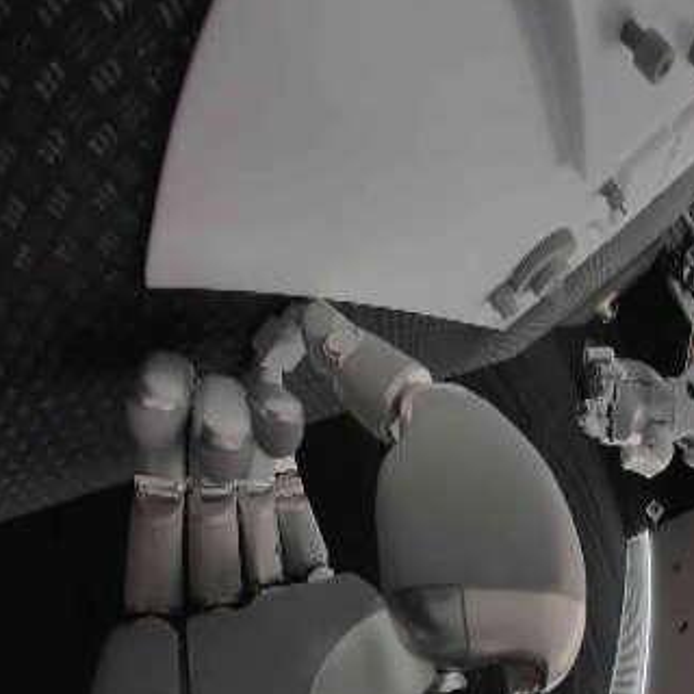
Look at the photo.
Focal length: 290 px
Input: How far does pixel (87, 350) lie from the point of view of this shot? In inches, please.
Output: 3.2 inches
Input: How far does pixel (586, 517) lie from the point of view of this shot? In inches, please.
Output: 49.0 inches
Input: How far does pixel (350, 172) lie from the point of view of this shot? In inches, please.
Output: 3.3 inches
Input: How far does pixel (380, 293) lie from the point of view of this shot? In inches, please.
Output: 5.8 inches
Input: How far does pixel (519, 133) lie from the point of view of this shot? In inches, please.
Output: 3.7 inches
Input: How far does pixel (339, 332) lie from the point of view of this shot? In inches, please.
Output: 4.1 inches
